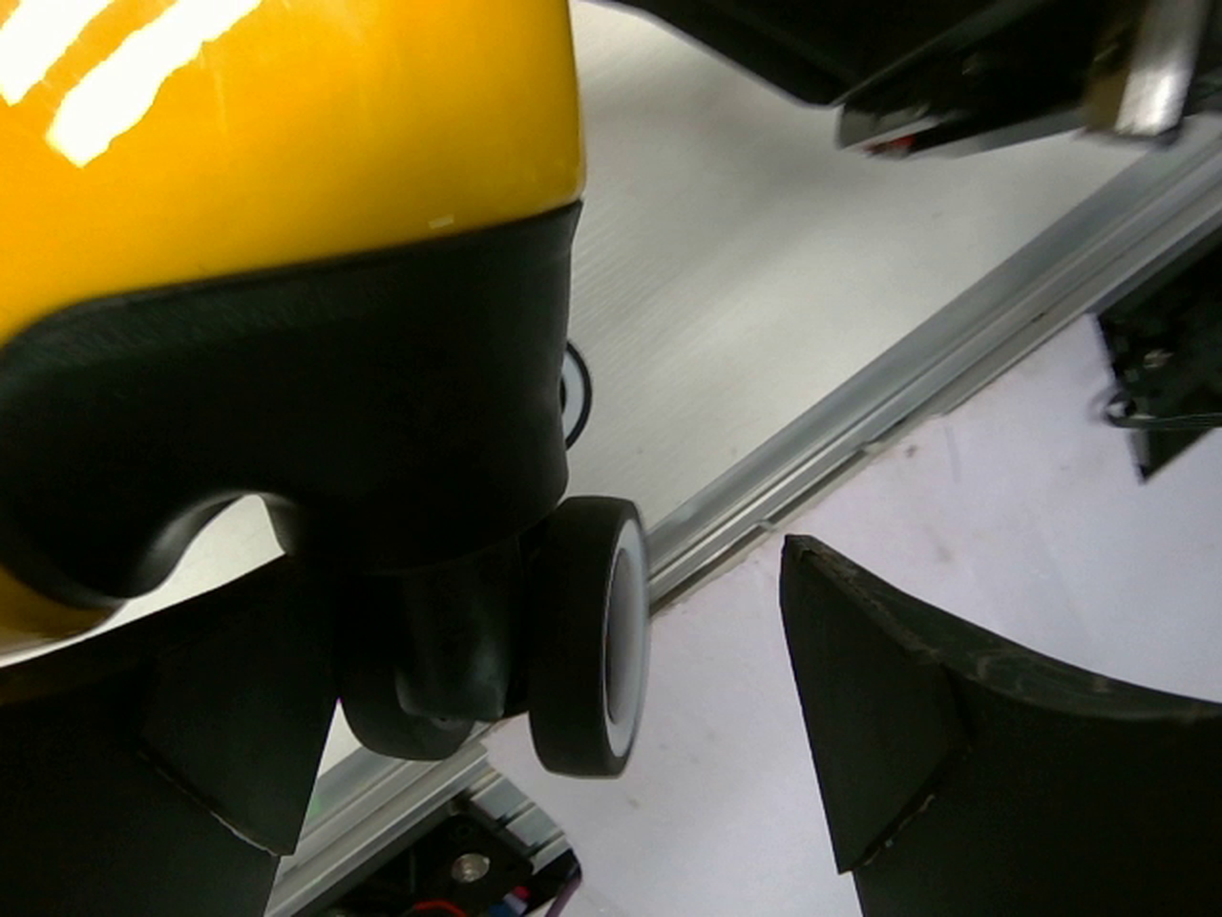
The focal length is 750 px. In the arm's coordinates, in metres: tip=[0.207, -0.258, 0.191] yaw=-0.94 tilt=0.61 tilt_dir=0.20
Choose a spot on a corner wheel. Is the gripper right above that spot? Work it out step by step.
Corner wheel: pixel (589, 633)
Where the gripper would land: (574, 548)
Error right in the image ≈ -0.004 m
Error up in the image ≈ -0.004 m
Image right, in the arm's axes = (cos(yaw), sin(yaw)) = (cos(-0.94), sin(-0.94)) = (0.590, -0.808)
Image up, in the arm's axes = (-sin(yaw), cos(yaw)) = (0.808, 0.590)
Move = error right * image right + error up * image up = -0.004 * (0.590, -0.808) + (-0.004) * (0.808, 0.590) = (-0.006, 0.001) m
Target = tip + move = (0.207, -0.258) + (-0.006, 0.001) = (0.201, -0.257) m
Length of the move = sqrt((-0.006)^2 + 0.001^2) = 0.006 m
Lined up (within 0.02 m)? 0.006 < 0.02, so yes
